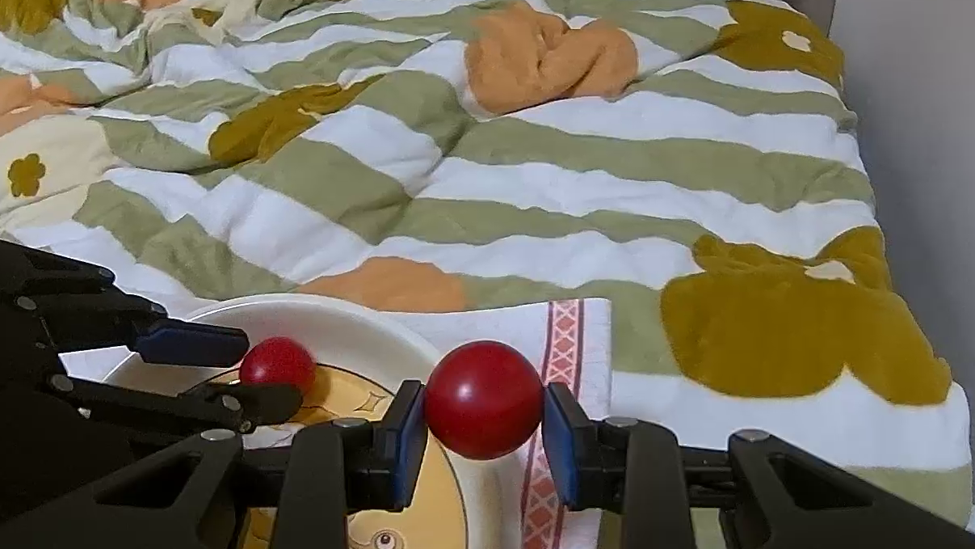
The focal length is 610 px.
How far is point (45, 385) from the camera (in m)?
0.134
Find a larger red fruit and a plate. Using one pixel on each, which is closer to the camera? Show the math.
Larger red fruit: pixel (484, 408), depth ≈ 13.2 cm
Plate: pixel (392, 333), depth ≈ 24.2 cm
Comparison: 13.2 < 24.2
Answer: larger red fruit
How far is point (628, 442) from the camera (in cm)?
9.7
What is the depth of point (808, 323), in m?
0.365
